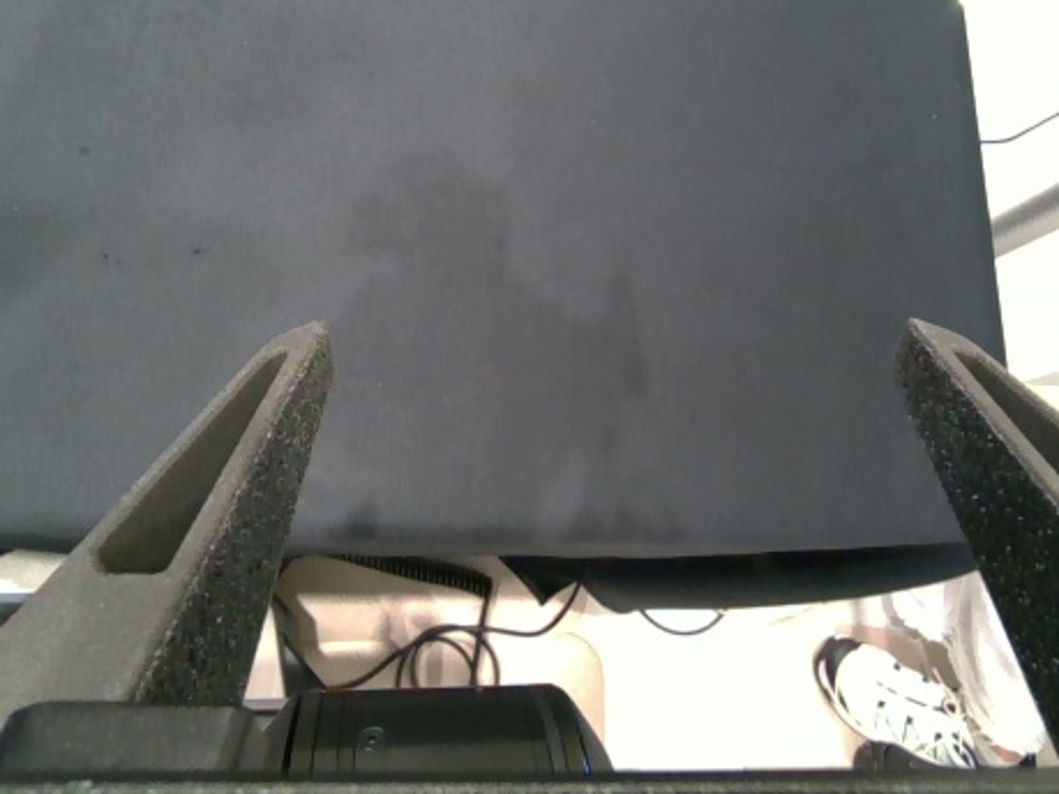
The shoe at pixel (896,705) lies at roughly 108.3 centimeters from the camera.
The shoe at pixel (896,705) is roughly 11.8 centimeters across.
